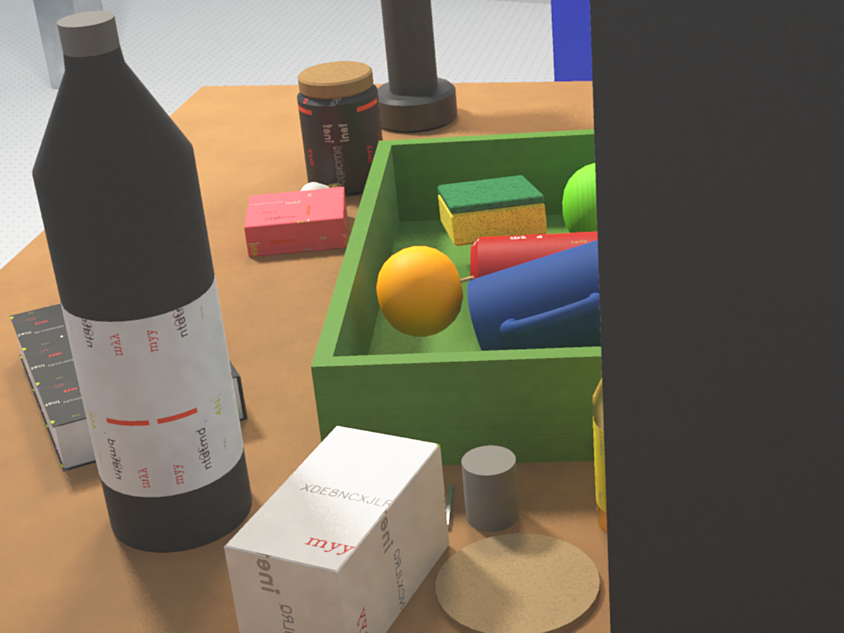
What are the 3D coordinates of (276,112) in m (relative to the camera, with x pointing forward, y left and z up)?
(1.563, 0.159, 0.224)

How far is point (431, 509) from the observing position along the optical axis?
79.9 cm

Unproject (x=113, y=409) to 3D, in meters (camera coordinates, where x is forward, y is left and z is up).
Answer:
(0.806, 0.175, -0.053)

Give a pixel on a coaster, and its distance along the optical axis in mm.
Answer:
(518, 585), 784 mm

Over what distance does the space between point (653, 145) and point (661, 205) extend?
0.93 inches

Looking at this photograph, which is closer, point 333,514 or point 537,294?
point 333,514

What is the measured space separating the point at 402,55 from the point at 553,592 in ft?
2.602

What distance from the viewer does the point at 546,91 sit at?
155.0cm

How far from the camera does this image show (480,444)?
89.6cm

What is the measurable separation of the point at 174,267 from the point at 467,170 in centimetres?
49.5

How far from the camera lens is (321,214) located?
3.995 ft

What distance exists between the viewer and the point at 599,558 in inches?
31.74

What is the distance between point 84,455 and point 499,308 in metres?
0.292

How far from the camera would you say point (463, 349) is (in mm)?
1035

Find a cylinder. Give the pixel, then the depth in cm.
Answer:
[490, 488], 82.3 cm

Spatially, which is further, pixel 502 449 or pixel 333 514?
pixel 502 449

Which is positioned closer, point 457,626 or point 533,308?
point 457,626

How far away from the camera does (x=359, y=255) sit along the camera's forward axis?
1.022 m

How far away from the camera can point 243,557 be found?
72.6 cm
